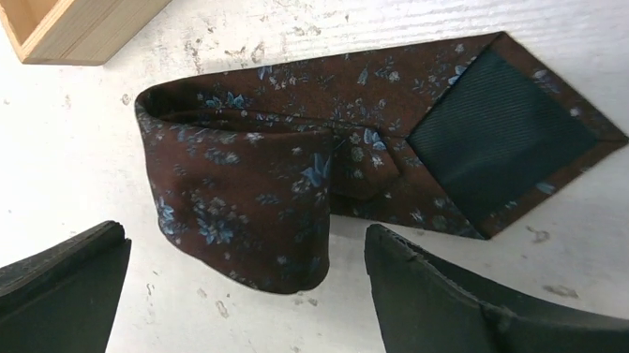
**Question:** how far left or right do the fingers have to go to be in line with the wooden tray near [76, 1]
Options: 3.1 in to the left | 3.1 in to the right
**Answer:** 3.1 in to the left

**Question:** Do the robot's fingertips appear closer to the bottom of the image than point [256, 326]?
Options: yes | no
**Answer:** no

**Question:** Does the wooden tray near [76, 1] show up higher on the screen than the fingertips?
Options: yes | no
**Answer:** yes

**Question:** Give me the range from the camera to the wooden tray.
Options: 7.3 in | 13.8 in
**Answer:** 7.3 in

